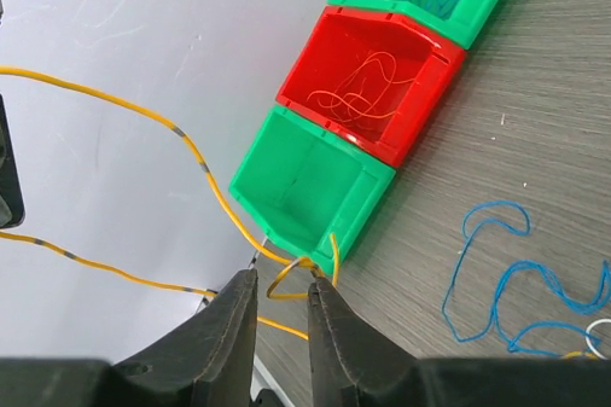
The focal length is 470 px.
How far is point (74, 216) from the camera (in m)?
0.57
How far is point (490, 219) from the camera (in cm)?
37.7
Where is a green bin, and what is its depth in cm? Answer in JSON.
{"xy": [304, 182], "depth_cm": 58.4}
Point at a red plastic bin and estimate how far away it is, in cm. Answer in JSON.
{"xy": [368, 79], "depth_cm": 54.1}
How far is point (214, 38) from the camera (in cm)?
56.8
